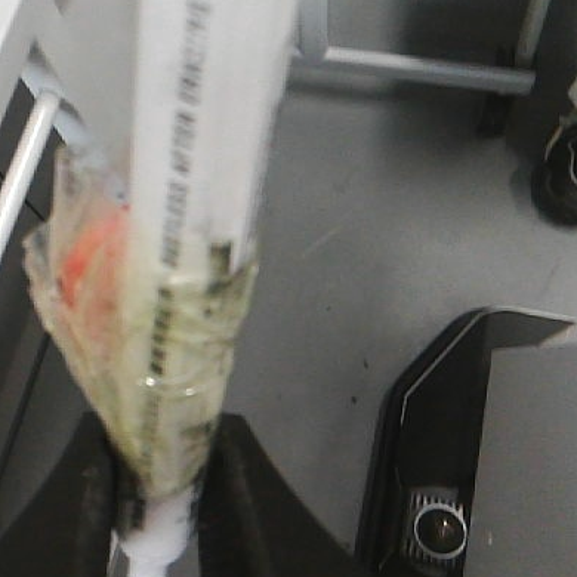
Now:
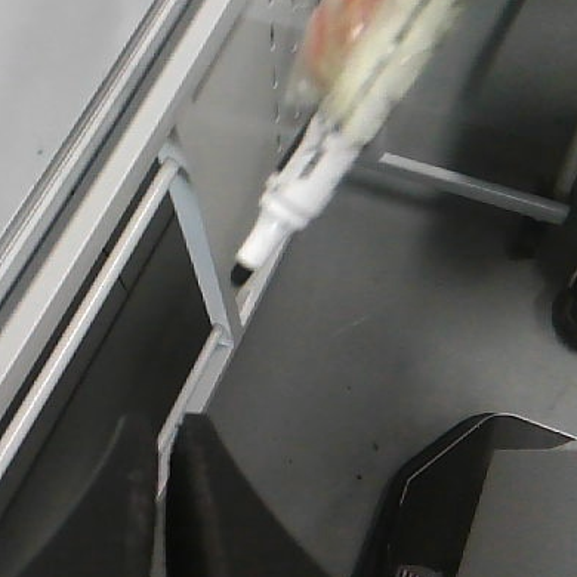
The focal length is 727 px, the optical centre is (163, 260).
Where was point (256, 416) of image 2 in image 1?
[236, 357]
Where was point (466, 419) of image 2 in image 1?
[456, 319]
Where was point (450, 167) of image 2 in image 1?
[401, 52]
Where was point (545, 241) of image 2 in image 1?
[512, 114]
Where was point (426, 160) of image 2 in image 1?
[375, 48]
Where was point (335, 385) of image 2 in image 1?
[313, 309]
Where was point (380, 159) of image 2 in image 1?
[325, 55]
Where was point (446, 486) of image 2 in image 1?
[446, 396]
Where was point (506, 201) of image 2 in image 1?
[466, 78]
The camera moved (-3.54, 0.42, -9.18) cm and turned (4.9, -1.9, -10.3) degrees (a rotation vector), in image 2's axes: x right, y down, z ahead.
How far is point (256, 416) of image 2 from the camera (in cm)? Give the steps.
Match in image 1: (236, 357)
Lens distortion: small
Without the rotation = (236, 357) rotated by (-4.9, 1.9, 10.3) degrees = (237, 435)
Parallax in x = 237 - 256 = -19 px
Pixels from centre = 237 - 163 = 74 px
Depth = (focal length × move right - pixels from centre × move ahead) / parallax = (727 × (-3.54) - 74 × (-9.18)) / (-19) = (-2573.58 - (-679.32)) / (-19) = -1894.26 / (-19) = 99.7 cm
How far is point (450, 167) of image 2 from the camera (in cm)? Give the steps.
Match in image 1: (401, 52)
Lens distortion: small
Without the rotation = (401, 52) rotated by (-4.9, 1.9, 10.3) degrees = (451, 163)
Parallax in y = 163 - 167 = -4 px, too small to triangulate
Depth ≈ 112.4 cm
